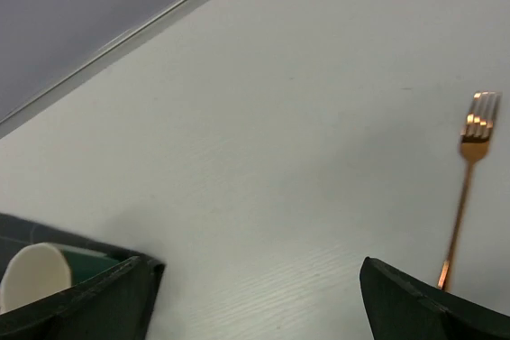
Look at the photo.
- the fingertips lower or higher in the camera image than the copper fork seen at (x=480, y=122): lower
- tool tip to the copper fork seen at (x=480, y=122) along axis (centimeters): 19
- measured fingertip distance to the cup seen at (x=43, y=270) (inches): 10
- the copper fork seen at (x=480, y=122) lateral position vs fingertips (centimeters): right: 20
